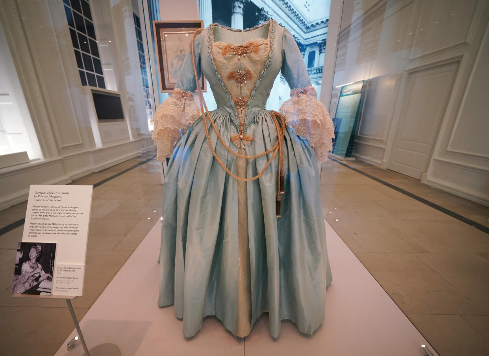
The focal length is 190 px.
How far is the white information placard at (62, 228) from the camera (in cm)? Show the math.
Edge pixels: (64, 184), (53, 296)
Actual size ≈ 39.1 cm
Size in the image = √((64 - 53)² + (296 - 184)²) = 113 px
Distance from the camera = focal length · actual size / size in the image = 190 · 39.1 / 113 = 65.7 cm
